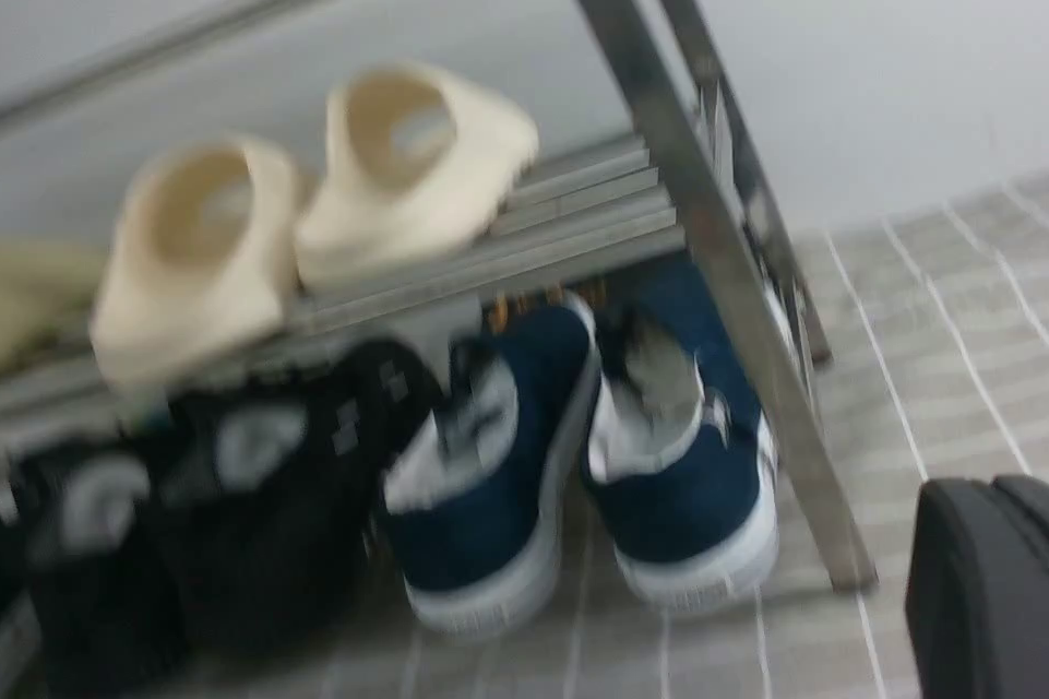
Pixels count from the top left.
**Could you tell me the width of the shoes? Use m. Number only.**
0.089

